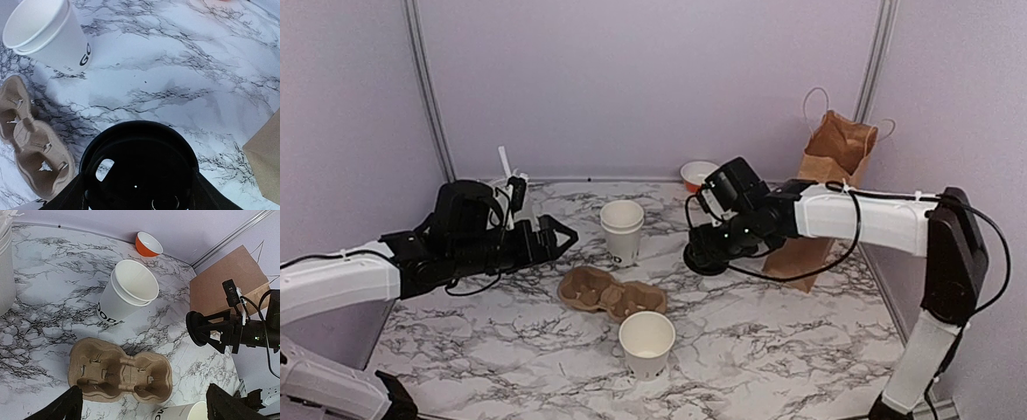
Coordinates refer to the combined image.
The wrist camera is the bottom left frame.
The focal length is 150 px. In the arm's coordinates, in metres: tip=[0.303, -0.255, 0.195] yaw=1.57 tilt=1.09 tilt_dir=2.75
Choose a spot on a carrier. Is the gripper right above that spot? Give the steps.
Carrier: pixel (118, 372)
Where the gripper would land: (88, 393)
Error right in the picture: about 0.053 m
Error up in the picture: about 0.041 m
Picture right, in the arm's axes = (cos(yaw), sin(yaw)) = (cos(1.57), sin(1.57)) = (0.001, 1.000)
Picture up, in the arm's axes = (-sin(yaw), cos(yaw)) = (-1.000, 0.001)
Move = error right * picture right + error up * picture up = 0.053 * (0.001, 1.000) + 0.041 * (-1.000, 0.001) = (-0.041, 0.053) m
Goal = tip + move = (0.303, -0.255) + (-0.041, 0.053) = (0.262, -0.202) m
Distance to move = sqrt((-0.041)^2 + 0.053^2) = 0.067 m
Lined up (within 0.02 m)? 0.067 >= 0.02, so no
